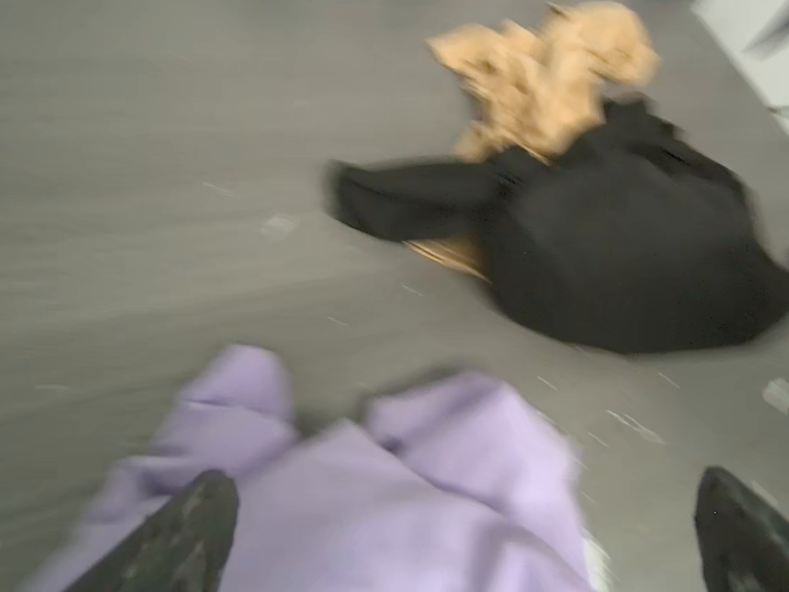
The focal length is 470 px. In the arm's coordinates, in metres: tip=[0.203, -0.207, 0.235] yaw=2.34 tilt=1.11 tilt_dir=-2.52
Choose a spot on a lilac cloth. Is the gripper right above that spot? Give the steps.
Lilac cloth: at (406, 555)
Spot straight below the gripper: (365, 554)
Offset right in the picture ≈ 0.017 m
Offset up in the picture ≈ -0.001 m
Picture right, in the arm's axes = (cos(yaw), sin(yaw)) = (cos(2.34), sin(2.34)) = (-0.696, 0.718)
Picture up, in the arm's axes = (-sin(yaw), cos(yaw)) = (-0.718, -0.696)
Move = offset right × picture right + offset up × picture up = 0.017 × (-0.696, 0.718) + (-0.001) × (-0.718, -0.696) = (-0.011, 0.013) m
New position = tip + move = (0.203, -0.207) + (-0.011, 0.013) = (0.192, -0.194) m
Distance to move = √((-0.011)² + 0.013²) = 0.017 m
Lined up (within 0.02 m)? 0.017 < 0.02, so yes
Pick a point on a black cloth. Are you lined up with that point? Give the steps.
Black cloth: at (626, 261)
Spot straight below the gripper: (365, 554)
Offset right in the picture ≈ 0.161 m
Offset up in the picture ≈ 0.157 m
Picture right, in the arm's axes = (cos(yaw), sin(yaw)) = (cos(2.34), sin(2.34)) = (-0.696, 0.718)
Picture up, in the arm's axes = (-sin(yaw), cos(yaw)) = (-0.718, -0.696)
Move = offset right × picture right + offset up × picture up = 0.161 × (-0.696, 0.718) + 0.157 × (-0.718, -0.696) = (-0.225, 0.006) m
New position = tip + move = (0.203, -0.207) + (-0.225, 0.006) = (-0.022, -0.201) m
Distance to move = √((-0.225)² + 0.006²) = 0.225 m
Lined up (within 0.02 m)? 0.225 ≥ 0.02, so no
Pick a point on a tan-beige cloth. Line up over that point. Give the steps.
Tan-beige cloth: at (532, 77)
Spot straight below the gripper: (365, 554)
Offset right in the picture ≈ 0.128 m
Offset up in the picture ≈ 0.369 m
Picture right, in the arm's axes = (cos(yaw), sin(yaw)) = (cos(2.34), sin(2.34)) = (-0.696, 0.718)
Picture up, in the arm's axes = (-sin(yaw), cos(yaw)) = (-0.718, -0.696)
Move = offset right × picture right + offset up × picture up = 0.128 × (-0.696, 0.718) + 0.369 × (-0.718, -0.696) = (-0.354, -0.165) m
New position = tip + move = (0.203, -0.207) + (-0.354, -0.165) = (-0.151, -0.372) m
Distance to move = √((-0.354)² + (-0.165)²) = 0.391 m
Lined up before the move (within 0.02 m)? 0.391 ≥ 0.02, so no
